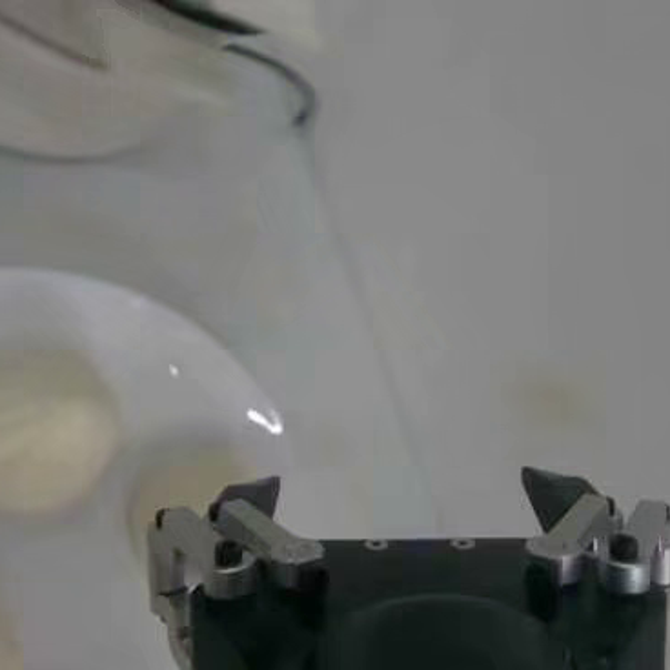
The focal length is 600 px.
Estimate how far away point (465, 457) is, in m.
0.56
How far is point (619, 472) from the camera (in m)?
0.49
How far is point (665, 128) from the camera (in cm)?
46.4
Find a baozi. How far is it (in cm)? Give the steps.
Pixel: (30, 426)
Edges: (30, 350), (30, 514)
Size in pixels = 514 - 350 = 164 px
Actual size ≈ 8.3 cm
Distance from the camera = focal length * actual size / size in pixels = 600 * 8.3 / 164 = 30.4 cm
